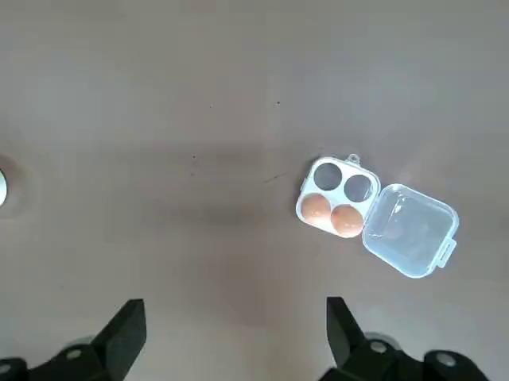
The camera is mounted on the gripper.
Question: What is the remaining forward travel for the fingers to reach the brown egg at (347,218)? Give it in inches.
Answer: 10.3

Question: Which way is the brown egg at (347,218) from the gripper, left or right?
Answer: right

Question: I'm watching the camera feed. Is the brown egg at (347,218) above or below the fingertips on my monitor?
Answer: above

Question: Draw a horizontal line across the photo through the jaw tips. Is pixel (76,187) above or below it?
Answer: above

